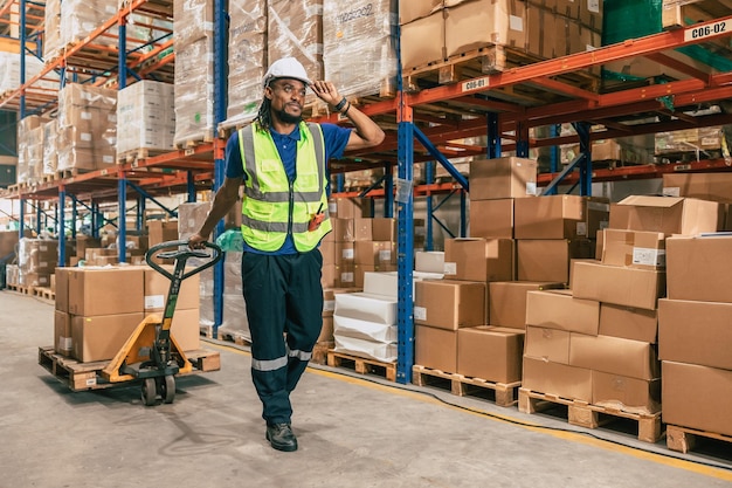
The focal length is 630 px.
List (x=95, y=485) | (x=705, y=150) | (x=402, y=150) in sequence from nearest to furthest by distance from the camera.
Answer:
1. (x=95, y=485)
2. (x=402, y=150)
3. (x=705, y=150)

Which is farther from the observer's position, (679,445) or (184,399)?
(184,399)

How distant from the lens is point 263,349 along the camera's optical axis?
340 cm

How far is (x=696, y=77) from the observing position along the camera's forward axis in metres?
4.62

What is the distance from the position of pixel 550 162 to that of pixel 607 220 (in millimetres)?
4927

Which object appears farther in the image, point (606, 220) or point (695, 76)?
point (606, 220)

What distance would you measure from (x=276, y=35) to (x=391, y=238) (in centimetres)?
272

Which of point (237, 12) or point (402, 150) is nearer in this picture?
point (402, 150)

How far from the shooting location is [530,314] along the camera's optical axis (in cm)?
443

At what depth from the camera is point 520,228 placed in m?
5.18

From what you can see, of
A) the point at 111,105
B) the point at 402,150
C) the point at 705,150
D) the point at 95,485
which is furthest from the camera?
the point at 111,105

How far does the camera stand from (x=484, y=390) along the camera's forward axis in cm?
505

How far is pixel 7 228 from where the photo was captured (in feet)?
75.5

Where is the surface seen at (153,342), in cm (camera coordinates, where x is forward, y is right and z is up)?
(469, -158, -73)

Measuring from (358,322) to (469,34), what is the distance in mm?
2597

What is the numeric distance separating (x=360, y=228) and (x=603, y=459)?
14.4ft

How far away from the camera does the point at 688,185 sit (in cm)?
456

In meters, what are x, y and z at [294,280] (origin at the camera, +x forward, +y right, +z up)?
(3.44, -0.39, -0.20)

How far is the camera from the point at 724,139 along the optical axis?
26.9 ft

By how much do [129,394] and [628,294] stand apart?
3.69 metres

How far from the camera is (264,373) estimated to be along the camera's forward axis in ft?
11.2

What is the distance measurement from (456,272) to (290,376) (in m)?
2.15

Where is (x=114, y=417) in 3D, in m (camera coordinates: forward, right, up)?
(4.23, -1.70, -1.17)
